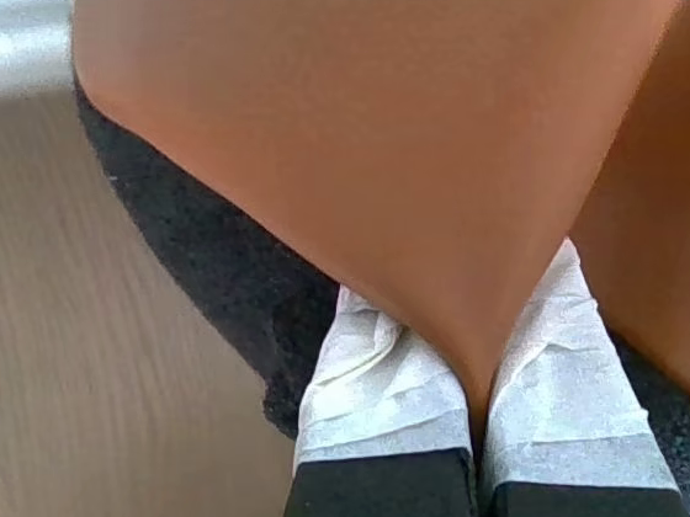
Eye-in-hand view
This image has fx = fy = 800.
Question: distance from camera to point <16, 12>? (Unit: centimeters) Just the number.
Answer: 42.6

Question: Can you estimate how far point <182, 459> is from point <97, 395>? (Unit: centimeters) Just the number.
Answer: 7.2

Question: camera to point <36, 506> distance pls
(Unit: centimeters) Just the number.
Answer: 51.6

Question: Does point <27, 486> fall at a range of less than 27 centimetres from the camera? (Y/N)
Answer: N

Question: what is distance of point <93, 492> to the camera
(Unit: centimeters) Just the number.
Answer: 52.7

Question: Tell me the distance from the viewpoint to point <279, 462>. (Unit: centimeters) Just the number.
Answer: 57.0

